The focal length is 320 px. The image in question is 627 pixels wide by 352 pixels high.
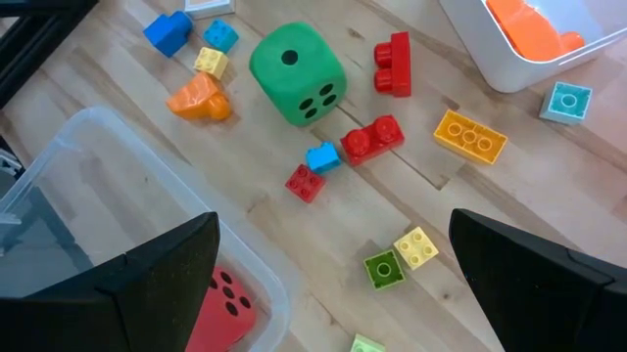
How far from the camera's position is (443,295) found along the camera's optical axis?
32.3cm

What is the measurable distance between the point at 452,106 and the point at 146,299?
35.9 centimetres

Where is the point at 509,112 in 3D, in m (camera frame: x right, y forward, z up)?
(0.210, 0.338, 0.067)

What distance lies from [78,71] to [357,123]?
43.2 centimetres

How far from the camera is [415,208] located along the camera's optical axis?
34.3 centimetres

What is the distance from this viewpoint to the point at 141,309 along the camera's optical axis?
0.213 ft

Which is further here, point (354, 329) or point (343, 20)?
point (343, 20)

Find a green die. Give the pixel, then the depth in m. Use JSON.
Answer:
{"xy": [297, 73], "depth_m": 0.313}

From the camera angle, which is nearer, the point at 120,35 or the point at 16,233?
the point at 16,233

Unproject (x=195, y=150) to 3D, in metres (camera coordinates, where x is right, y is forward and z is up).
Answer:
(-0.152, 0.414, 0.033)

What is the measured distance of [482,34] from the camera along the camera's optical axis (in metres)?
0.306

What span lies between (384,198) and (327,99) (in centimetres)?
12.5

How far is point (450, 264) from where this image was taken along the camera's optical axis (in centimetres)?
32.6

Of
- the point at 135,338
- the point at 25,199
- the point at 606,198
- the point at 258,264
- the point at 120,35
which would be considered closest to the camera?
the point at 135,338

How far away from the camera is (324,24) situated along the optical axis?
1.327ft

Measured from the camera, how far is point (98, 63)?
47.6cm

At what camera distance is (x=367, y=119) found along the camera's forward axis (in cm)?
37.1

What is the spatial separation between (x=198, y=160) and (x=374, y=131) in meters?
0.226
